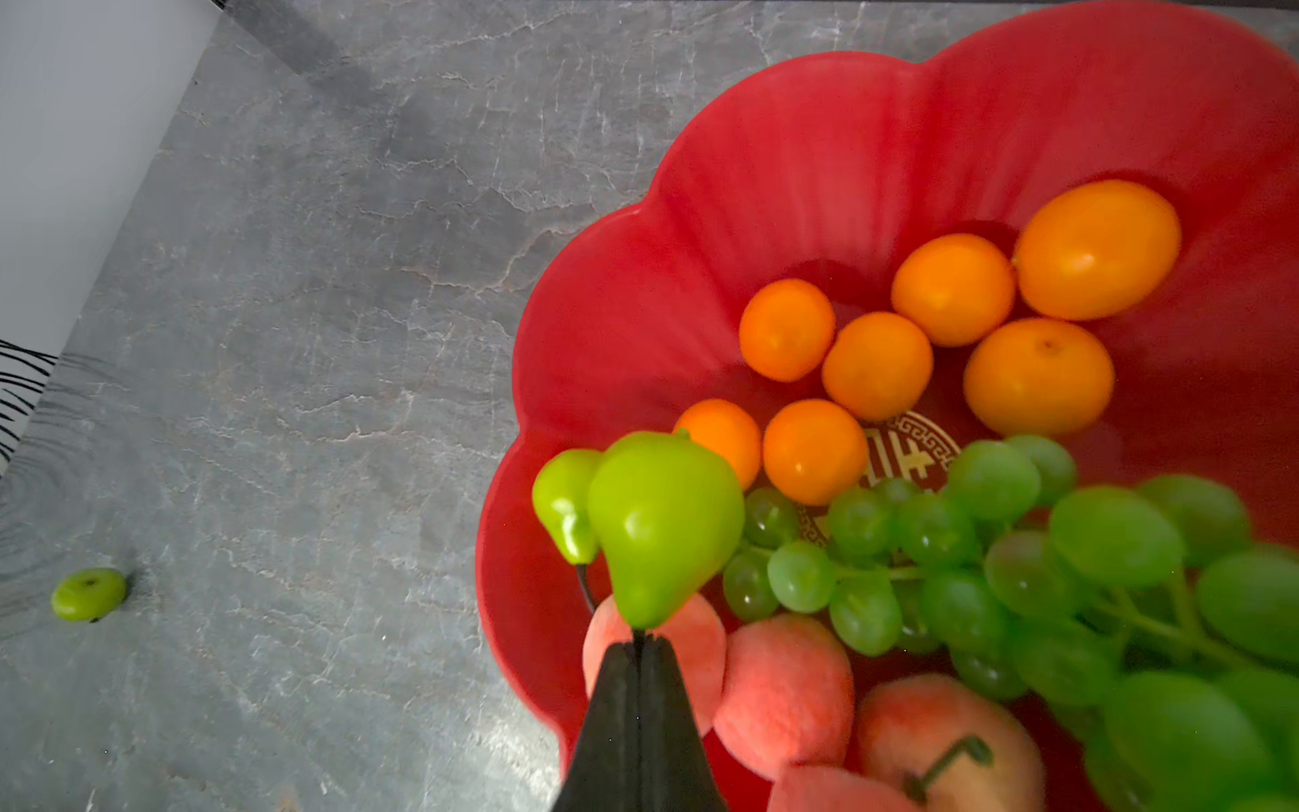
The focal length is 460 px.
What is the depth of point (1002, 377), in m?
0.128
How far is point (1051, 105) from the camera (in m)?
0.125
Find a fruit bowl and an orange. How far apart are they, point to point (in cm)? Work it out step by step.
Fruit bowl: at (850, 156), depth ≈ 14.9 cm
Orange: at (1098, 246), depth ≈ 11.5 cm
Difference across the image ≈ 6.0 cm
Depth difference = 14.9 - 11.5 = 3.4 cm
Distance = sqrt(difference across the image^2 + depth difference^2) = sqrt(6.0^2 + 3.4^2) = 6.9 cm
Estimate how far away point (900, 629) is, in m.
0.120
